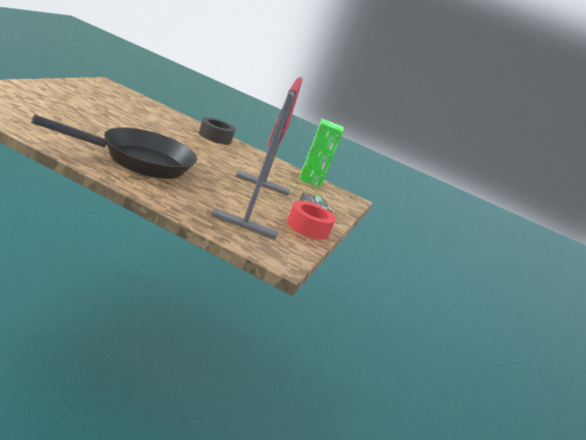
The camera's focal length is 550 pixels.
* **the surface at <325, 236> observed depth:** 4.5 feet
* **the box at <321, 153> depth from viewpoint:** 5.6 feet
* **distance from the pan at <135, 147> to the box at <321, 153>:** 1.8 feet
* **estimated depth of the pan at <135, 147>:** 4.9 feet
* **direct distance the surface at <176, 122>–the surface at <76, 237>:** 2.7 feet
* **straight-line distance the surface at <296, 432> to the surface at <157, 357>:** 1.7 feet
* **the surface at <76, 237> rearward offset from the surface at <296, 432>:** 1.9 feet
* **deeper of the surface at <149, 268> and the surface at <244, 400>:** the surface at <149, 268>
